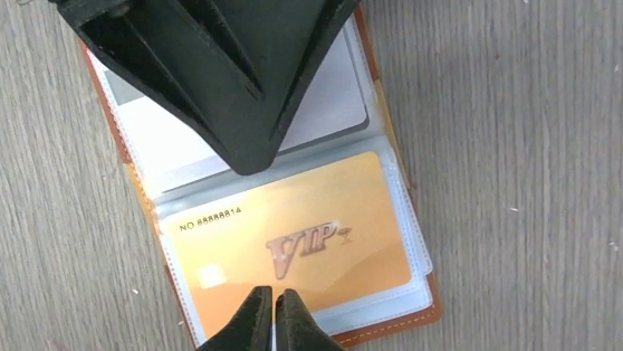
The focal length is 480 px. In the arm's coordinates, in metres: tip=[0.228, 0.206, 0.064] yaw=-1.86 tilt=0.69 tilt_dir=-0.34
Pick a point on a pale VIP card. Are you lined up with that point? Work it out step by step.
Pale VIP card: at (302, 234)
Going straight down, the gripper lands at: (268, 268)
Gap right in the image ≈ 0.013 m
Gap up in the image ≈ 0.013 m
Image right, in the arm's axes = (cos(yaw), sin(yaw)) = (cos(-1.86), sin(-1.86)) = (-0.285, -0.958)
Image up, in the arm's axes = (-sin(yaw), cos(yaw)) = (0.958, -0.285)
Move = gap right · image right + gap up · image up = 0.013 · (-0.285, -0.958) + 0.013 · (0.958, -0.285) = (0.009, -0.016) m
Target = tip + move = (0.228, 0.206) + (0.009, -0.016) = (0.237, 0.190) m
Length of the move = √(0.009² + (-0.016)²) = 0.018 m
Lined up (within 0.02 m)? 0.018 < 0.02, so yes
